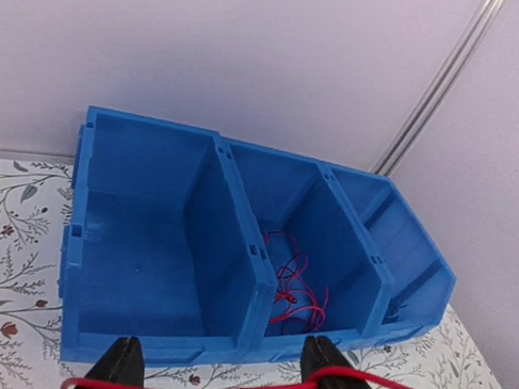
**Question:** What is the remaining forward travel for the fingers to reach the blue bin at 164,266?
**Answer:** 229 mm

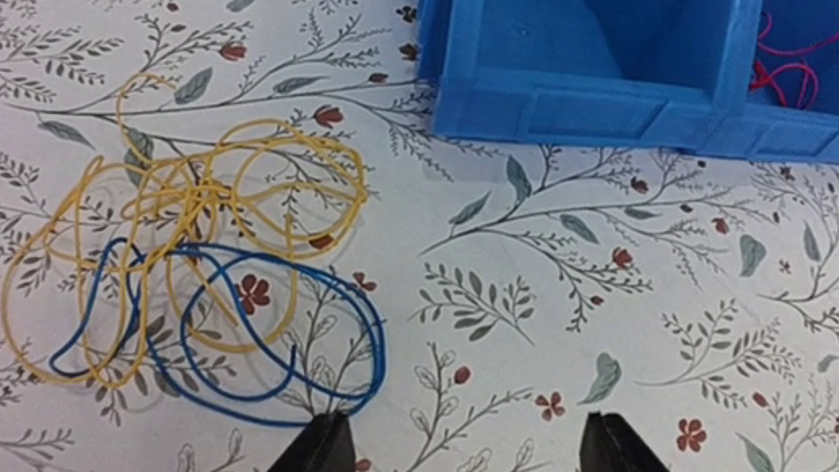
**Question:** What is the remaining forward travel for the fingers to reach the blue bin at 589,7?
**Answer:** 346 mm

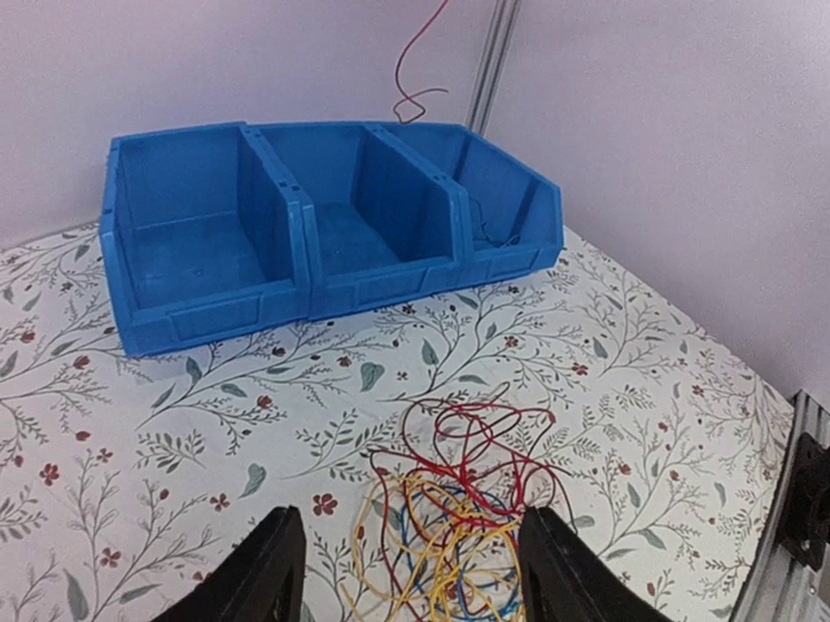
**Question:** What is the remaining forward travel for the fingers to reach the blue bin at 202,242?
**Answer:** 359 mm

